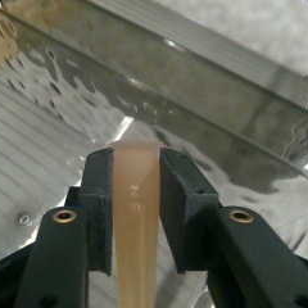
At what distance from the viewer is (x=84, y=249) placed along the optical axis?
2.25 inches

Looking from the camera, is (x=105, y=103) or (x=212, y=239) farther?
(x=105, y=103)

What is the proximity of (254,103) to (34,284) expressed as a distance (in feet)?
0.468

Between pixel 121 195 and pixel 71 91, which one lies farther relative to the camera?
pixel 71 91

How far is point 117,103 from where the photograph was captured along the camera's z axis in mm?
160

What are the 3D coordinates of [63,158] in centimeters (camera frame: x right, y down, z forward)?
(-6.4, 0.3, 19.0)

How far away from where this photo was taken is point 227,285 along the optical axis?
0.066 meters

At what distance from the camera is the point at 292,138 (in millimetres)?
161

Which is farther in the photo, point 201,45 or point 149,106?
point 201,45

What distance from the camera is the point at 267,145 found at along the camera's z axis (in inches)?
6.80

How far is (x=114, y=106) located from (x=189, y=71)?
47 mm

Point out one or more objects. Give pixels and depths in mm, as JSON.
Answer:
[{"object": "tan handle", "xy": [136, 212], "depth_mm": 78}]

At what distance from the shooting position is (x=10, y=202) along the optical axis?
167 mm

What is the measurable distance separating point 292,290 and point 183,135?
105 mm

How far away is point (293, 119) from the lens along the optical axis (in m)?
0.154

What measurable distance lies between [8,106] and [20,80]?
0.91 inches

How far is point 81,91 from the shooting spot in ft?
0.554

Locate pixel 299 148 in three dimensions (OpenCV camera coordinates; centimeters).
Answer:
(7.7, -0.3, 16.4)
